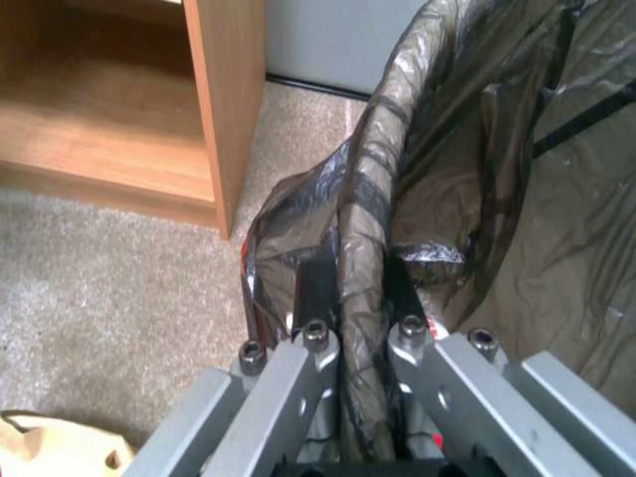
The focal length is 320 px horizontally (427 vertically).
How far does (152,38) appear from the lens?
23.56 inches

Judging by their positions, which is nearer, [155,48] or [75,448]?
[75,448]

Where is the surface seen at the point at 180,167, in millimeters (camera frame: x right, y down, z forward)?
(-203, -81, 483)

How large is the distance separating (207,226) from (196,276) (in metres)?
0.067

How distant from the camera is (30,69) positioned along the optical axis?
522 mm

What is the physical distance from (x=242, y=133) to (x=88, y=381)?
332 millimetres

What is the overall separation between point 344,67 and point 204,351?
479 mm

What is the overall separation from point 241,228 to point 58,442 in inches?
11.76

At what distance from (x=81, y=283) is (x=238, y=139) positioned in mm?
270

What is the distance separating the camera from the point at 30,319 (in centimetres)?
43.1

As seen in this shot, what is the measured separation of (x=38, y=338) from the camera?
1.387ft

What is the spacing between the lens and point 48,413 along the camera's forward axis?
0.391 m

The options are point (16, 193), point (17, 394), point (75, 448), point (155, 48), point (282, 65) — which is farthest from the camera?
point (282, 65)

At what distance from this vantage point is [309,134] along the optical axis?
639 millimetres

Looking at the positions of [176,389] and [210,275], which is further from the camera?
[210,275]

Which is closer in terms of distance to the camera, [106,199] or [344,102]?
[106,199]

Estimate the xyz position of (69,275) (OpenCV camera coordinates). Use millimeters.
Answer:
(-354, 37, 463)

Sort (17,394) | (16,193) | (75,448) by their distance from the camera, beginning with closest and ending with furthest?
(75,448), (17,394), (16,193)

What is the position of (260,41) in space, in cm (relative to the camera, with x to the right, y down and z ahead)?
(-10.4, -27.0, 58.8)

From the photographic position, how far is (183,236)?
1.682ft

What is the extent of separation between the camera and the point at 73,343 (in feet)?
1.399

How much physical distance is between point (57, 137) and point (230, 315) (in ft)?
1.053

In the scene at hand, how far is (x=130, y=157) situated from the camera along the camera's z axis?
1.571 ft
